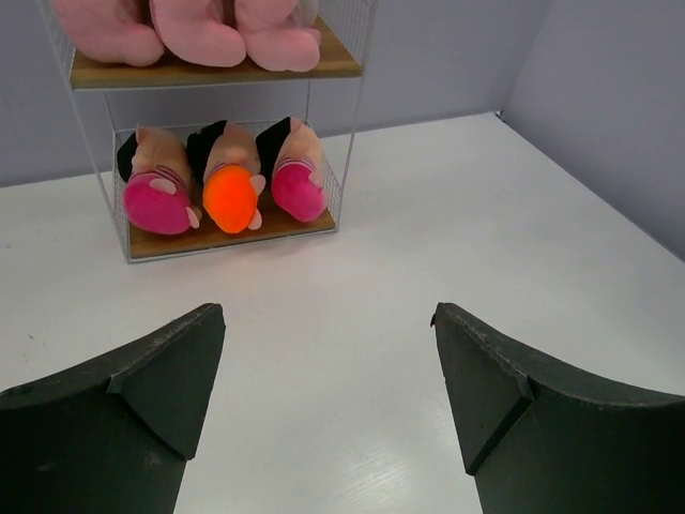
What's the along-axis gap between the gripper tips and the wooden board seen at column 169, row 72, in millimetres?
319mm
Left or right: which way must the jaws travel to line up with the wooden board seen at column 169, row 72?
Left
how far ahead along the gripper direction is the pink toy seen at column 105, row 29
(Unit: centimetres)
30.9cm
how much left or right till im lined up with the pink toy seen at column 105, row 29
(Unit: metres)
Left by 0.205m
